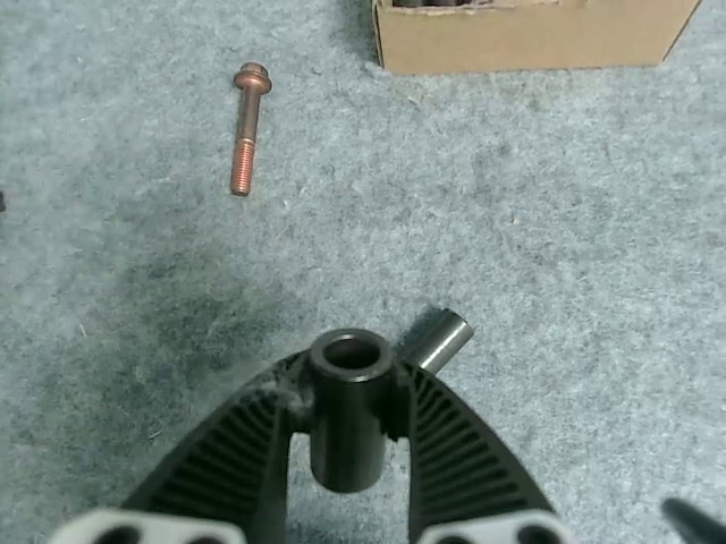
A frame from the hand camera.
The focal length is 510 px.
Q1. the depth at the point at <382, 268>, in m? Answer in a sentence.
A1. The estimated depth of the point at <382, 268> from the camera is 0.251 m.

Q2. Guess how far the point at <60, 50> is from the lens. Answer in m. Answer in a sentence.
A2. The camera's distance to the point at <60, 50> comes out to 0.311 m.

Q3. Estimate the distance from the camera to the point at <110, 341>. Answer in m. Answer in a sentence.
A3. The range from the camera to the point at <110, 341> is 0.246 m.

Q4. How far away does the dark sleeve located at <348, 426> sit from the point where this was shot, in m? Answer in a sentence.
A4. From the lens, the dark sleeve located at <348, 426> is about 0.113 m away.

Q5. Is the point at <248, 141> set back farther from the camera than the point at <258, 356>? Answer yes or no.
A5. Yes

